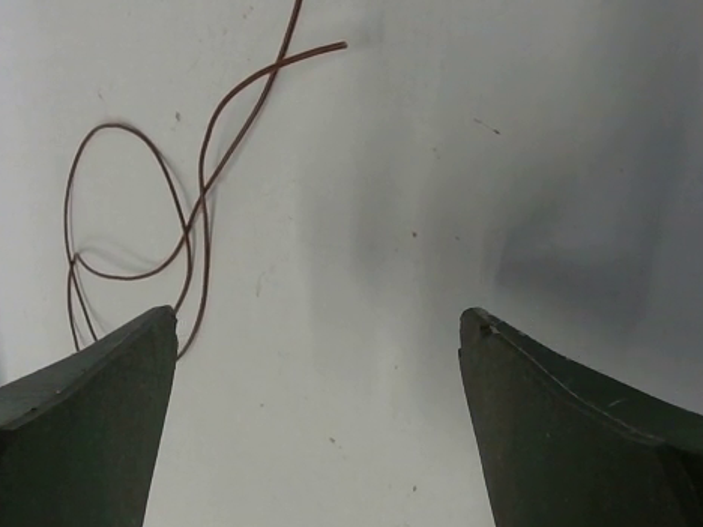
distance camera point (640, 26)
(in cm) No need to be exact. Depth: 12 centimetres.
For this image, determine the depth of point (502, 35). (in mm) Its depth is about 144 millimetres.
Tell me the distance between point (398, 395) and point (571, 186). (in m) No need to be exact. About 0.09 metres, straight-line.
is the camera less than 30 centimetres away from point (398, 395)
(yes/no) yes
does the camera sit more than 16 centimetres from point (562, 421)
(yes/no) no
